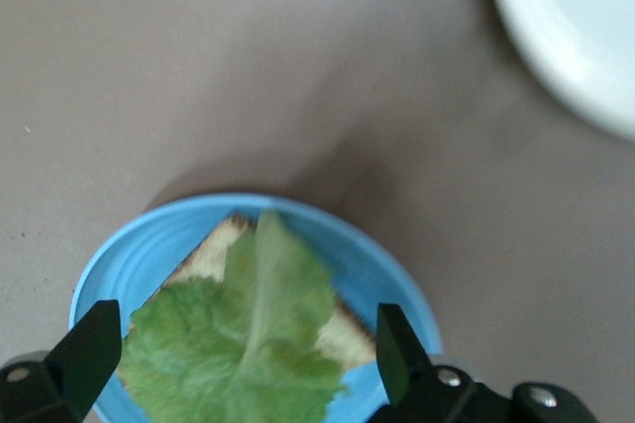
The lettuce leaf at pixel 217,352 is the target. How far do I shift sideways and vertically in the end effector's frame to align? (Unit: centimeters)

Move 2.3 centimeters to the left and 5.2 centimeters down.

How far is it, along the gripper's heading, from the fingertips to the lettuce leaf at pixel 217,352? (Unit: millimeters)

About 60 millimeters.

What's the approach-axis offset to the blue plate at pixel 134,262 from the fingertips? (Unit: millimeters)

The blue plate at pixel 134,262 is 71 millimeters ahead.

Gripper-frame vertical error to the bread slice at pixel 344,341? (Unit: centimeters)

The up/down offset of the bread slice at pixel 344,341 from the tool axis, in gripper coordinates, is 4.8 centimeters down.

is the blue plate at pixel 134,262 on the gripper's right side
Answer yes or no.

no

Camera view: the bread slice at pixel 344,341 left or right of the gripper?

The bread slice at pixel 344,341? right.

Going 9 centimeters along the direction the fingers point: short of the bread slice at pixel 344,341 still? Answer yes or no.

no

